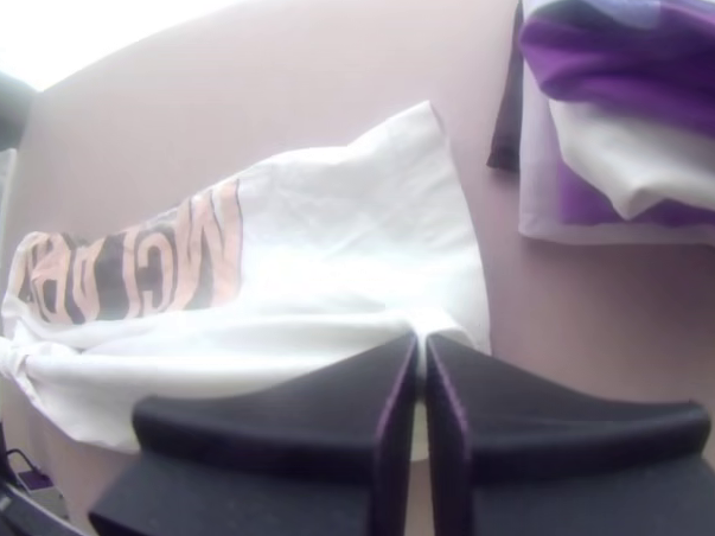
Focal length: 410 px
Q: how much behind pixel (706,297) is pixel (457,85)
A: 0.075 m
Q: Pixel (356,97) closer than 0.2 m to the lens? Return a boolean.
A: False
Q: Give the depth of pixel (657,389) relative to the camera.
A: 0.187 m
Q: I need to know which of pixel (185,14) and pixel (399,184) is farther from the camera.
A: Pixel (185,14)
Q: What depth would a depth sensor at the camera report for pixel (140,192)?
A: 0.367 m
